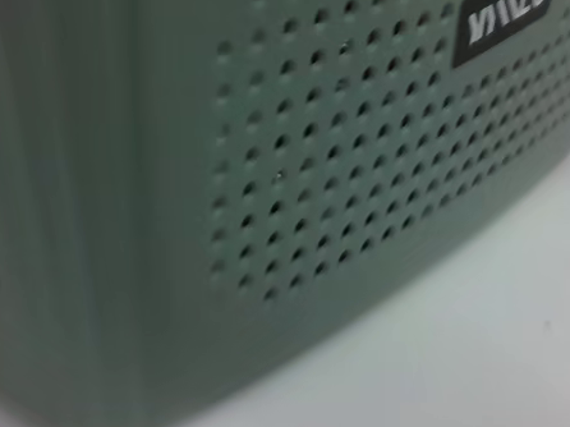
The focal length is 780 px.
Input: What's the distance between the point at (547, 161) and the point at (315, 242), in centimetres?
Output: 16.5cm
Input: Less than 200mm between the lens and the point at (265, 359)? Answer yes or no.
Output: no
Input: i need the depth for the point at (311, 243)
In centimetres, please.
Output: 23.3cm
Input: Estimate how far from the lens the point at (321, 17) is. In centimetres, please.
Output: 19.2cm
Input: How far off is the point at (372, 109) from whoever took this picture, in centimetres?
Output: 22.5cm
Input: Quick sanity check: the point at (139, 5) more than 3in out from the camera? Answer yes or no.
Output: yes
